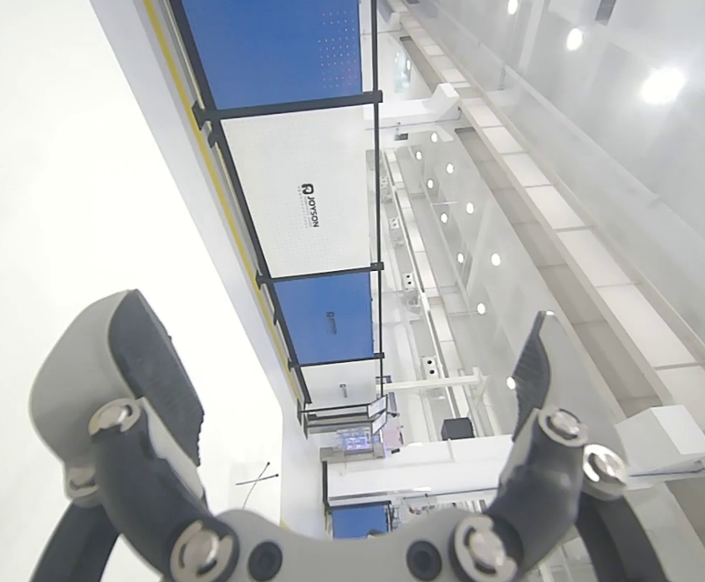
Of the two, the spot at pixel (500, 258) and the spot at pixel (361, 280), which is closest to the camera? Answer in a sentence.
The spot at pixel (361, 280) is closer to the camera.
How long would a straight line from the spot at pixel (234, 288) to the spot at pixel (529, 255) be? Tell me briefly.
Roughly 3.80 metres in a straight line.
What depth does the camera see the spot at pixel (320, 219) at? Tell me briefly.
About 2.19 metres from the camera.
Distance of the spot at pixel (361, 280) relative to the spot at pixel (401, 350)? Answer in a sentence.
It's about 2.97 metres.
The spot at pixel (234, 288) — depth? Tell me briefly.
Approximately 2.12 metres.
